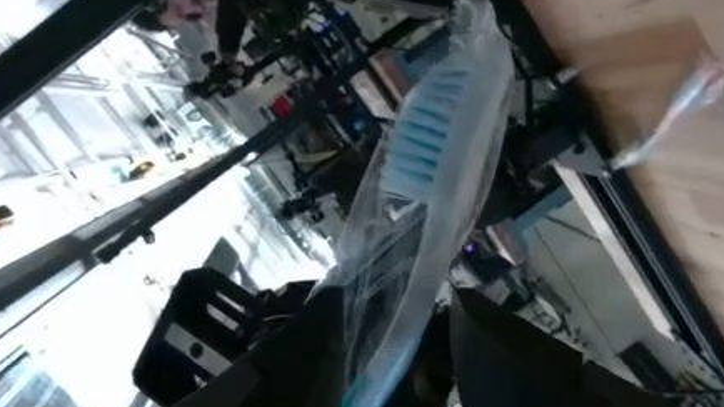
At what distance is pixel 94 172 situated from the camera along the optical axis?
3.114 metres

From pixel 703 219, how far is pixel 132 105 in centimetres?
346.8

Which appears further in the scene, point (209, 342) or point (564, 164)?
point (564, 164)

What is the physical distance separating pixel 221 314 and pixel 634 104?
0.402 metres

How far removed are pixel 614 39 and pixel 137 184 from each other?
11.039 ft

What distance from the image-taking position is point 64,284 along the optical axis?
253.5 cm

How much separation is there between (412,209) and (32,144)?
10.477 feet

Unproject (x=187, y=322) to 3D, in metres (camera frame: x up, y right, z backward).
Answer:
(-0.050, -0.073, -0.225)

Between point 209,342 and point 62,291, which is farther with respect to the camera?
point 62,291

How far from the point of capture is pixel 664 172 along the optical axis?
504 mm

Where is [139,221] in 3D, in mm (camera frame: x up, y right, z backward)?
(-97, -1222, -2952)

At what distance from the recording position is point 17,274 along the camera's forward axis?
7.681ft

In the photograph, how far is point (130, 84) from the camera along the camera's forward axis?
11.208ft

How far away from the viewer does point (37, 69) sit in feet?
1.577

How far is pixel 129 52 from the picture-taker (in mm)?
3396

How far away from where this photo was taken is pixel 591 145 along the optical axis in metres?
0.560

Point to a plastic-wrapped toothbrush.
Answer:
(426, 130)

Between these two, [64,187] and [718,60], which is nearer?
[718,60]
